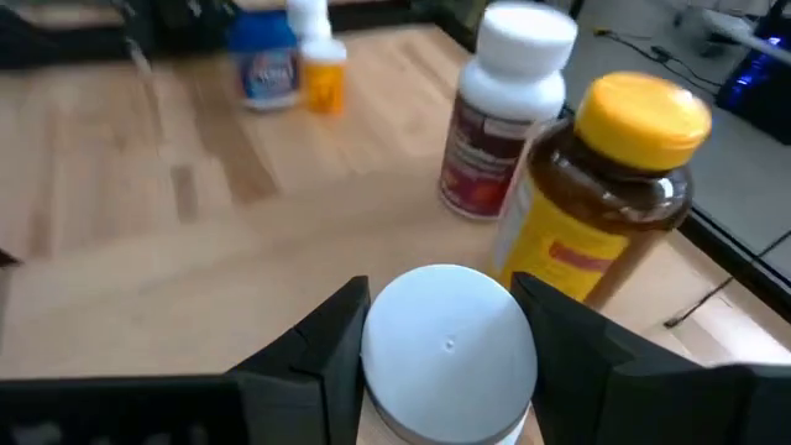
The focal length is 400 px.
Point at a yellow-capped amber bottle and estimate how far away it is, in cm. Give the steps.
Location: (600, 199)
Edge pixels: (527, 158), (679, 223)
Size in pixels = sqrt((679 - 527)**2 + (223 - 158)**2) = 165 px
Physical size ~ 6.9 cm
Distance = focal length * physical size / size in pixels = 400 * 6.9 / 165 = 16.7 cm
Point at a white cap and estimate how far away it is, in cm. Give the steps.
Location: (525, 31)
Edge pixels: (480, 29), (571, 47)
Size in pixels = sqrt((571 - 480)**2 + (47 - 29)**2) = 93 px
Physical size ~ 4.8 cm
Distance = focal length * physical size / size in pixels = 400 * 4.8 / 93 = 20.6 cm
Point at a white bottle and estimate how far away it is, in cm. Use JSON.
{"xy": [512, 85], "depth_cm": 21.4}
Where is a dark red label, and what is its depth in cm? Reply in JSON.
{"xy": [485, 144], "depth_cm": 23.6}
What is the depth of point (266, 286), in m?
0.237
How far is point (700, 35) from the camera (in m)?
2.781
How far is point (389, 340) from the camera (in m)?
0.083
